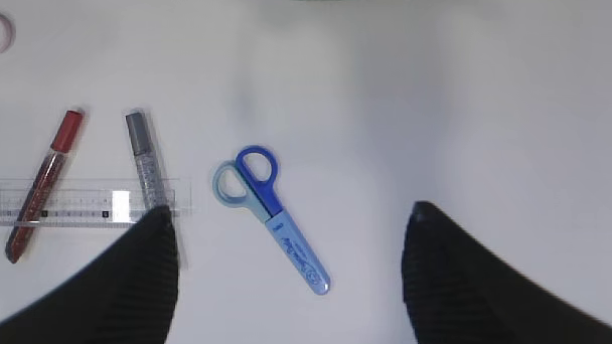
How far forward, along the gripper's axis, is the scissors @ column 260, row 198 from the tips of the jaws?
218 millimetres in the pointing direction.
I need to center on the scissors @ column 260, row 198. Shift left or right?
Left, that's it.
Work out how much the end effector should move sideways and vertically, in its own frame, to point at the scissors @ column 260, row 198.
Shift 17 millimetres left and 142 millimetres down.
